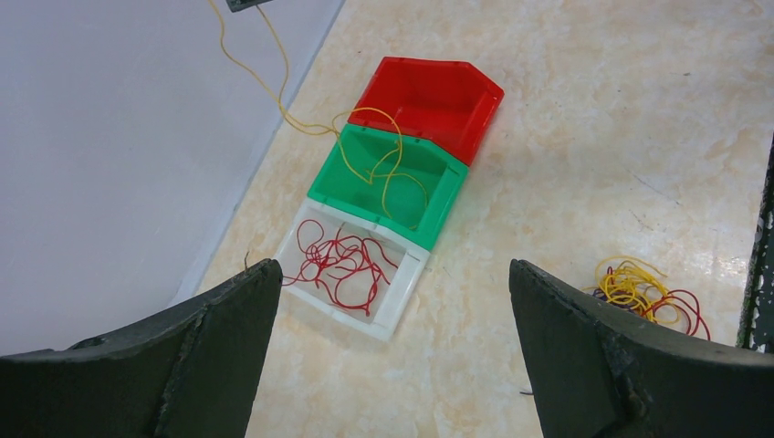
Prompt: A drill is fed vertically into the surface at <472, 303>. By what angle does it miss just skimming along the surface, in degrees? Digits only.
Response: 90

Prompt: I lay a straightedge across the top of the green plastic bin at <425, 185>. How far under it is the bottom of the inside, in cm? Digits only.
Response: 7.6

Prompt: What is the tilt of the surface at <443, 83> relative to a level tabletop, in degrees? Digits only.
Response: 81

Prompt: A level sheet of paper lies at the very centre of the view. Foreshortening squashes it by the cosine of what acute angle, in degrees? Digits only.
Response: 35

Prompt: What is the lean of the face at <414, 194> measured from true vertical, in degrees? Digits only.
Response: 89

